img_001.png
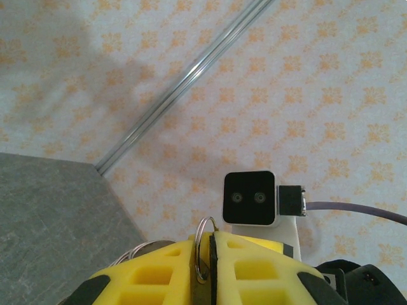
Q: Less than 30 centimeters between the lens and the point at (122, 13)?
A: no
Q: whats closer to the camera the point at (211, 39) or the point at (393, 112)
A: the point at (393, 112)
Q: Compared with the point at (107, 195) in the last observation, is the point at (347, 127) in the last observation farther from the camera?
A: no
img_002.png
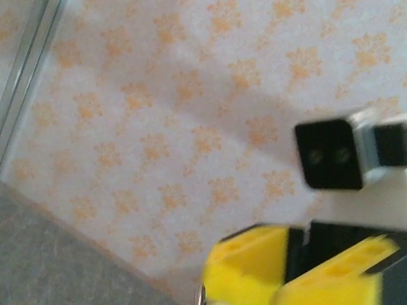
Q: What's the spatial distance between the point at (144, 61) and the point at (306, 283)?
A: around 56.3 centimeters
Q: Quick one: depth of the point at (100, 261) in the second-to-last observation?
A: around 54.3 centimeters
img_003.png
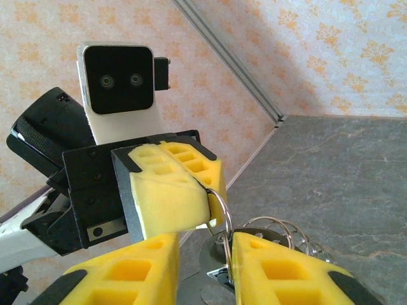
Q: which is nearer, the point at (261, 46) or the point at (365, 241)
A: the point at (365, 241)
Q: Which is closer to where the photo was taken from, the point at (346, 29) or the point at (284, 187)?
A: the point at (346, 29)
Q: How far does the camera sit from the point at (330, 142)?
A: around 60.4 centimeters
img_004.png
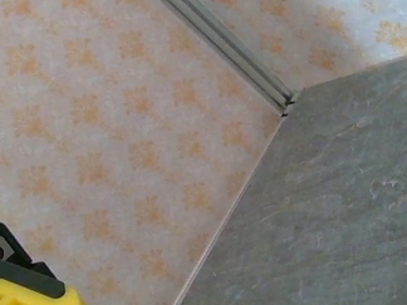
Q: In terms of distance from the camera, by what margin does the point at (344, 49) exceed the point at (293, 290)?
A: around 21.4 centimeters
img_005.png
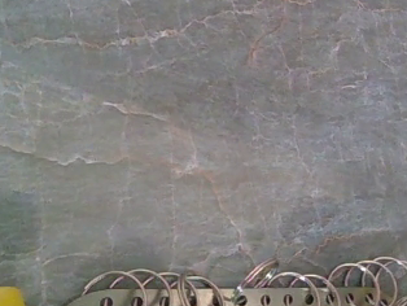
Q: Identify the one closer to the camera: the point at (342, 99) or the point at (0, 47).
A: the point at (0, 47)
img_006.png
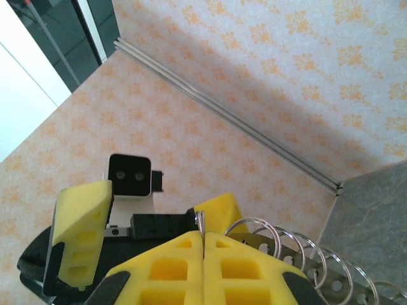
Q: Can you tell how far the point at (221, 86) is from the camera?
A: around 81.3 centimeters
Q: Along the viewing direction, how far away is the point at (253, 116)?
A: around 84.7 centimeters
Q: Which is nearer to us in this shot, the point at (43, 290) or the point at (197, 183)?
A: the point at (43, 290)
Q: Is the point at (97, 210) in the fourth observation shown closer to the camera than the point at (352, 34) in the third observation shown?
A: no
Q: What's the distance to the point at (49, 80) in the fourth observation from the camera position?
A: around 78.0 centimeters
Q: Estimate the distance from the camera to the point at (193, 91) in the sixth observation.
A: around 89.7 centimeters
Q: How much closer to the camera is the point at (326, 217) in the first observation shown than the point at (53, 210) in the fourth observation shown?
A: 15.1 centimeters
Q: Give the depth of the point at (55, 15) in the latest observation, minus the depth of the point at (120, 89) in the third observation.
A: 229.5 centimeters
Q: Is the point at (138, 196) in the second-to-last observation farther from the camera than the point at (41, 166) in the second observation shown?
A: no
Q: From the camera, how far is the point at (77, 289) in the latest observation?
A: around 14.9 centimeters
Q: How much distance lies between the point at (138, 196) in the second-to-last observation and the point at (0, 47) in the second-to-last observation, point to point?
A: around 7.0 centimeters
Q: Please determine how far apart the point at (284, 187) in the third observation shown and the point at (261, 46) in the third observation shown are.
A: around 37.8 centimeters
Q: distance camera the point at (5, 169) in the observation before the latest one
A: around 17.6 centimeters
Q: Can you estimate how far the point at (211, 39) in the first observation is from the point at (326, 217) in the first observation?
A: around 58.6 centimeters
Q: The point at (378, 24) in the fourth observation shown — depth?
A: around 71.1 centimeters
